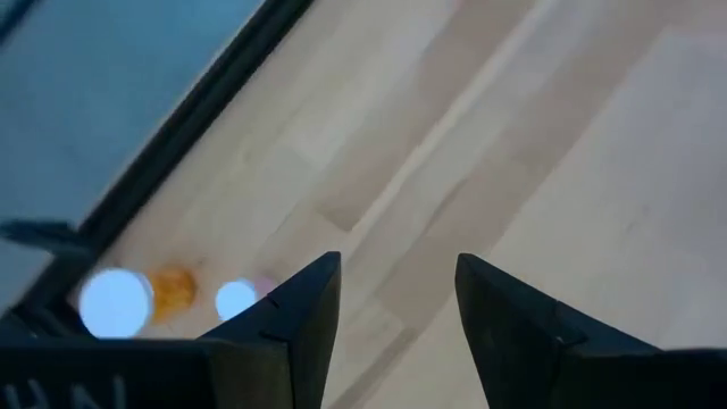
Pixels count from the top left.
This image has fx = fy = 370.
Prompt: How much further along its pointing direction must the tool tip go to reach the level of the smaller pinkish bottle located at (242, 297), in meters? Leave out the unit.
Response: 0.102

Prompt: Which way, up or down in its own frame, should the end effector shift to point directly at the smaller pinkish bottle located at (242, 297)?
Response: down

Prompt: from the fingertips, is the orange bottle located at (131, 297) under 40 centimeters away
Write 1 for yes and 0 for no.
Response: 1

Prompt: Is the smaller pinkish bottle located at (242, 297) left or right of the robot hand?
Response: left

